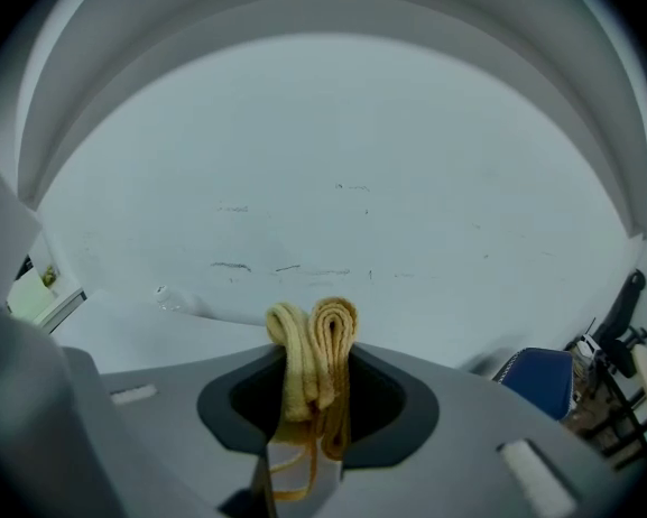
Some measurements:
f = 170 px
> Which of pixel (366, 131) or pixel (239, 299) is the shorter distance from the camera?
Comparing pixel (366, 131) with pixel (239, 299), the nearer to the camera is pixel (366, 131).
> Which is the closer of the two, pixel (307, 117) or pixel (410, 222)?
In this photo, of pixel (307, 117) and pixel (410, 222), the one closer to the camera is pixel (307, 117).
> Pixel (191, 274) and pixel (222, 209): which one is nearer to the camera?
Of pixel (191, 274) and pixel (222, 209), the shallower in depth is pixel (222, 209).
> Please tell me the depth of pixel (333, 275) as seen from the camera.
Pixel (333, 275) is at a depth of 27.1 centimetres.
